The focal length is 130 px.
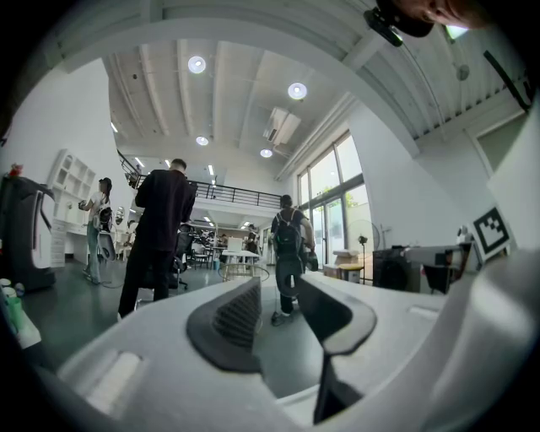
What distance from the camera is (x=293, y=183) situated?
5.690 meters

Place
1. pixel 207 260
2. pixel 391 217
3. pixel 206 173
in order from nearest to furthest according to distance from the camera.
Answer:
pixel 391 217
pixel 207 260
pixel 206 173

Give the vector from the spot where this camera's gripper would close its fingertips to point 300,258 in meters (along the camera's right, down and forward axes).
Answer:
(0.298, 0.499, 1.354)

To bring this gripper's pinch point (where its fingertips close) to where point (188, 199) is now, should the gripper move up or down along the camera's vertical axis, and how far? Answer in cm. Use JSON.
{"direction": "up", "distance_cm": 18.1}

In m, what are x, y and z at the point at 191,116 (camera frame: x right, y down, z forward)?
(-3.559, -4.064, 4.042)

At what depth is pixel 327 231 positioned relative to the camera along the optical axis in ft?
12.859

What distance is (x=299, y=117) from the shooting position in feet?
13.254

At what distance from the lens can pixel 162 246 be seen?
83.1 cm

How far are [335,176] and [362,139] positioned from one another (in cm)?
144.1

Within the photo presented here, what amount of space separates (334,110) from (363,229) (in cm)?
324.7

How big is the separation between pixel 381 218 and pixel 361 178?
1.198m

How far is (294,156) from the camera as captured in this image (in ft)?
16.037

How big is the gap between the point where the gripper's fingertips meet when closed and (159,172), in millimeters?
1322

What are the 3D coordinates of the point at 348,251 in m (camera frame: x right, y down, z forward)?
(1.670, 0.872, 2.600)

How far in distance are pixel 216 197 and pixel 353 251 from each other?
5.633 meters

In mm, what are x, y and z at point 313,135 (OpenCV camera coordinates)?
(1267, -2579, 3772)

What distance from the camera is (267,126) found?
4.116 meters

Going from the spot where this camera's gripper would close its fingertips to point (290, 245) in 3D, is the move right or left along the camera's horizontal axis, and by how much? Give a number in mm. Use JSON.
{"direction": "right", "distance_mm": 174}

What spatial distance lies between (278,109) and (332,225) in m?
4.086

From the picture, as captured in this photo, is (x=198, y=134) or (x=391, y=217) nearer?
(x=391, y=217)

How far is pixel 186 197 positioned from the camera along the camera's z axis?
105.0 centimetres

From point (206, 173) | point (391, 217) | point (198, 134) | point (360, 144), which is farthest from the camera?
point (206, 173)

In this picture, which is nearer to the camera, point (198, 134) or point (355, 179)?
point (355, 179)

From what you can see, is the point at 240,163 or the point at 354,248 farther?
the point at 240,163

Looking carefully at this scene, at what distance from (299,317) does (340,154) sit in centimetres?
432.4

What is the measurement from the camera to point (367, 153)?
2.430 m

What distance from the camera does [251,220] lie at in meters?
6.671
